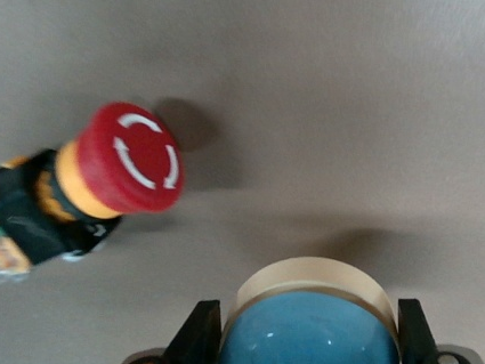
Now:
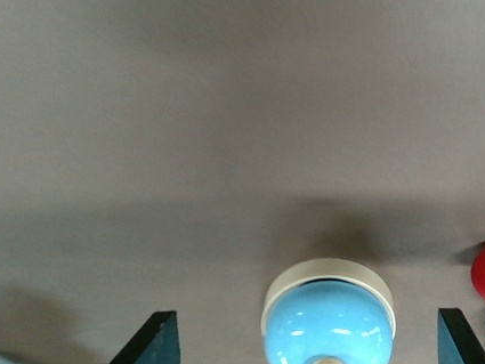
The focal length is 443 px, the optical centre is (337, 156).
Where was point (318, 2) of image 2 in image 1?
out of view
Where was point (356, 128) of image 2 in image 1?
out of view
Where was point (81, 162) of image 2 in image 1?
hidden
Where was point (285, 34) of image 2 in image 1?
out of view
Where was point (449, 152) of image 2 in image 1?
out of view
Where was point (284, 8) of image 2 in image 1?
out of view
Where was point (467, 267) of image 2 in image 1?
out of view
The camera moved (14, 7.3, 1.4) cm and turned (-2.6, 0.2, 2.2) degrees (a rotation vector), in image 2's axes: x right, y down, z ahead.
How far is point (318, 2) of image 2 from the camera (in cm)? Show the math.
In image 1: out of view, so can't triangulate
Depth by eye ≈ 15.9 cm
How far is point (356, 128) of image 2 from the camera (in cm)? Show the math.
In image 1: out of view, so can't triangulate
Depth by eye ≈ 17.9 cm
